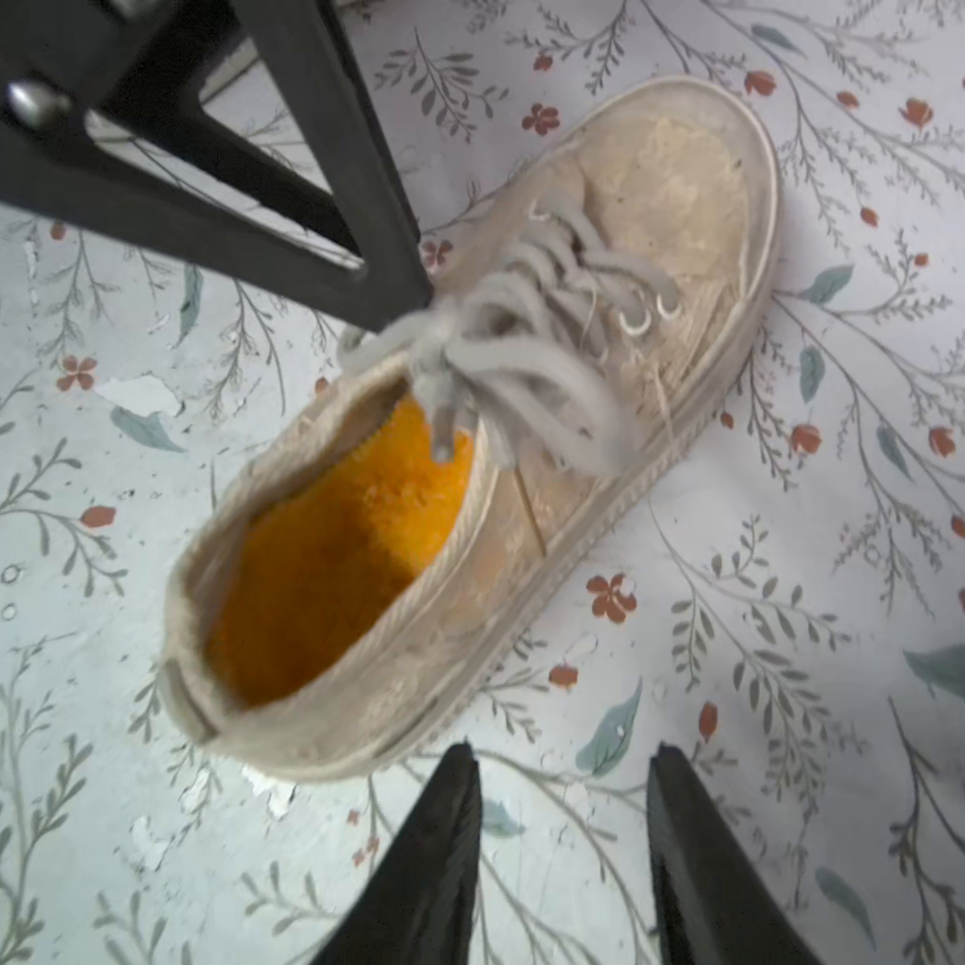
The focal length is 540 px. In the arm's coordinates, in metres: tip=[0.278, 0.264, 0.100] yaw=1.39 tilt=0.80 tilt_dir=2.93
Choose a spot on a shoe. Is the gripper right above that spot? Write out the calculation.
Shoe: at (562, 370)
Where the gripper would land: (556, 732)
Error right in the picture ≈ -0.002 m
Error up in the picture ≈ 0.073 m
Picture right, in the arm's axes = (cos(yaw), sin(yaw)) = (cos(1.39), sin(1.39)) = (0.180, 0.984)
Picture up, in the arm's axes = (-sin(yaw), cos(yaw)) = (-0.984, 0.180)
Move = error right * picture right + error up * picture up = -0.002 * (0.180, 0.984) + 0.073 * (-0.984, 0.180) = (-0.072, 0.011) m
New position = tip + move = (0.278, 0.264) + (-0.072, 0.011) = (0.206, 0.275) m
Distance to move = sqrt((-0.072)^2 + 0.011^2) = 0.073 m
Lined up (within 0.02 m)? 0.073 >= 0.02, so no
